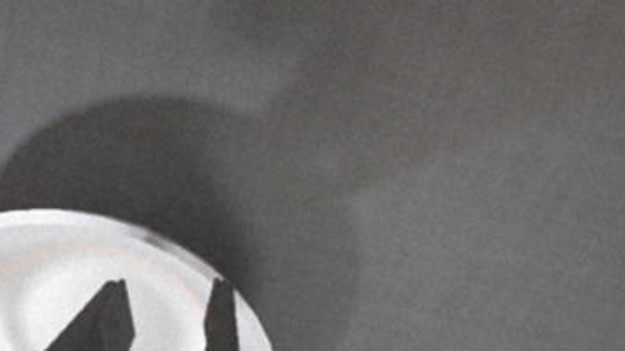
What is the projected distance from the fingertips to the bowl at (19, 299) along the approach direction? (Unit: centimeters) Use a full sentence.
The remaining forward travel before the fingers are even with the bowl at (19, 299) is 2.5cm.
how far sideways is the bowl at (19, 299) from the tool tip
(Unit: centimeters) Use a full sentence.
Lining my fingers up with the bowl at (19, 299) takes a sideways move of 5.2cm to the left.
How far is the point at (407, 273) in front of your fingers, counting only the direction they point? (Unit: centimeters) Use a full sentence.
The along-axis distance from the fingertips to the point at (407, 273) works out to 3.2cm.
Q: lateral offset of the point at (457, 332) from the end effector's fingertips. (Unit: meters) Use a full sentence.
Measured left/right from the fingertips, the point at (457, 332) sits 0.076m to the right.
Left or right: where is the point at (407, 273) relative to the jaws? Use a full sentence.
The point at (407, 273) is positioned to the gripper's right.
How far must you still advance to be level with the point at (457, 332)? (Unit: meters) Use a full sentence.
Depth-wise, along the approach, the point at (457, 332) lies in front of the fingers by 0.031m.
